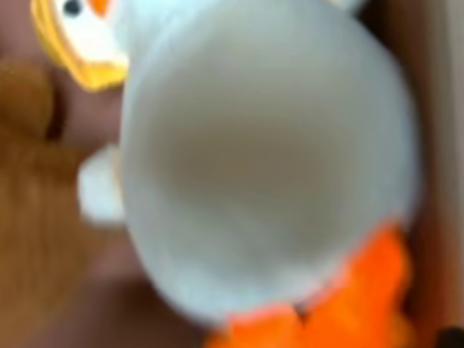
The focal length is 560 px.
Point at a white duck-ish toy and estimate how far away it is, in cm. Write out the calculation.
Pixel: (257, 180)
Endpoints: (79, 190), (411, 105)
Size in pixels = sqrt((411 - 79)^2 + (190 - 105)^2) = 343 px
Physical size: about 8.2 cm
Distance from the camera = focal length * physical size / size in pixels = 560 * 8.2 / 343 = 13.4 cm
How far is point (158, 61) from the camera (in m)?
0.129
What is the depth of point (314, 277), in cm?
12.8
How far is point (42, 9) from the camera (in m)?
0.161
